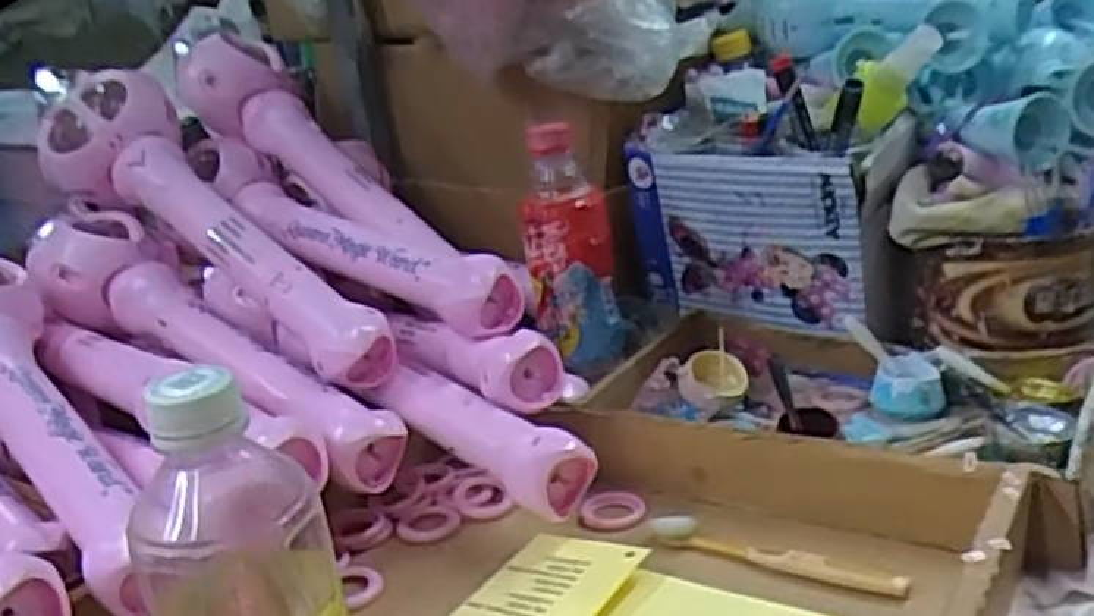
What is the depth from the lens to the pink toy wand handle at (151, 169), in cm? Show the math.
Edge pixels: (49, 106), (395, 354)
Physical size across the view ~ 28.7 cm
Size in pixels = sqrt((395 - 49)**2 + (354 - 106)**2) = 426 px
Focal length ~ 1020 px
Distance = focal length * physical size / size in pixels = 1020 * 28.7 / 426 = 68.7 cm
